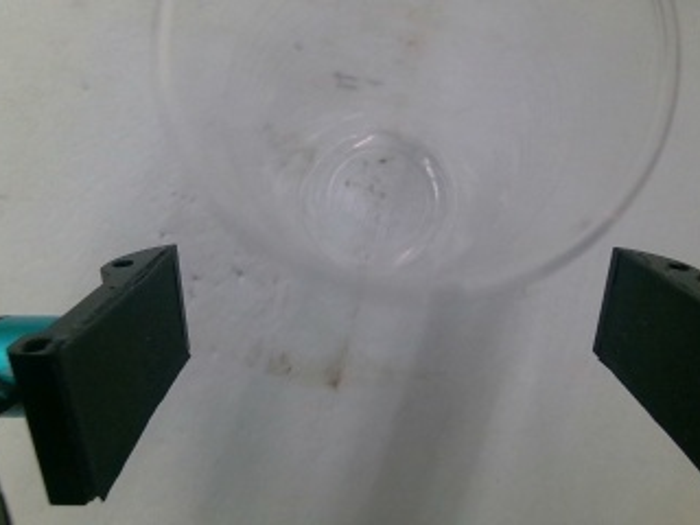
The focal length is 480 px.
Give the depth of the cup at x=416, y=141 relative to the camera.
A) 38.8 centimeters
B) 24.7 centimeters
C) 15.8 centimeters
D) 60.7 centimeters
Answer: C
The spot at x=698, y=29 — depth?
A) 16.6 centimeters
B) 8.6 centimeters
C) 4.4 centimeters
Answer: A
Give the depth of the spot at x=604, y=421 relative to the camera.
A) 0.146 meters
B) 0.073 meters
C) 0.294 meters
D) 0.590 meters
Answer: A
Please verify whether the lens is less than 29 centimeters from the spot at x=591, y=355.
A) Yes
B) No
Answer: A
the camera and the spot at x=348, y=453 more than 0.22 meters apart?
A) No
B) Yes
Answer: A
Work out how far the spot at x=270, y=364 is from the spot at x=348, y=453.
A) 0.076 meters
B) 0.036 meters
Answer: B
